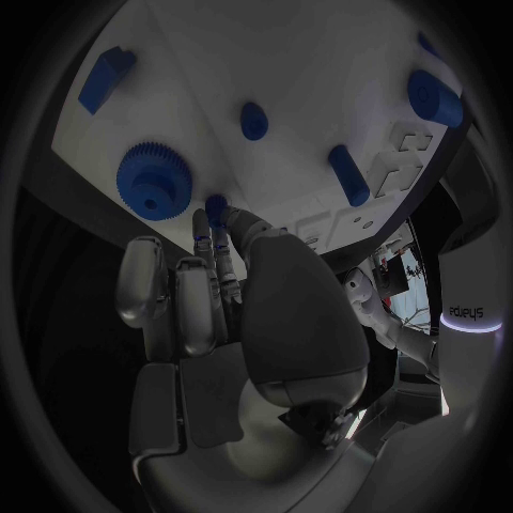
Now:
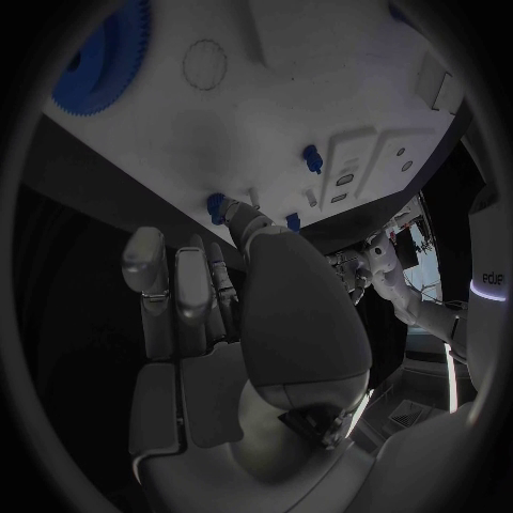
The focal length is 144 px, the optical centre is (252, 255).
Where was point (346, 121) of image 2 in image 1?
[306, 212]
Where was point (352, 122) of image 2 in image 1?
[311, 212]
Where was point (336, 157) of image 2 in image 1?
[301, 232]
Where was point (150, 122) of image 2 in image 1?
[186, 221]
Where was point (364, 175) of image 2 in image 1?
[329, 235]
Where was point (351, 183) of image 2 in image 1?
[318, 241]
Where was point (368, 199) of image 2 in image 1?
[339, 246]
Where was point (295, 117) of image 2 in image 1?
[270, 217]
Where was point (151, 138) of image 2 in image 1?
[186, 227]
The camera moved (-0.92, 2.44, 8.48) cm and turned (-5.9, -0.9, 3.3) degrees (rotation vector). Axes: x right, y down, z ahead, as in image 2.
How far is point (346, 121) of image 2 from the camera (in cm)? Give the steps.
Same point in image 1: (306, 212)
Lens distortion: too large to triangulate
Depth by eye ≈ 8.6 cm
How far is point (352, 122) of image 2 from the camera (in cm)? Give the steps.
Same point in image 1: (311, 212)
Lens distortion: too large to triangulate
Depth by eye ≈ 8.6 cm
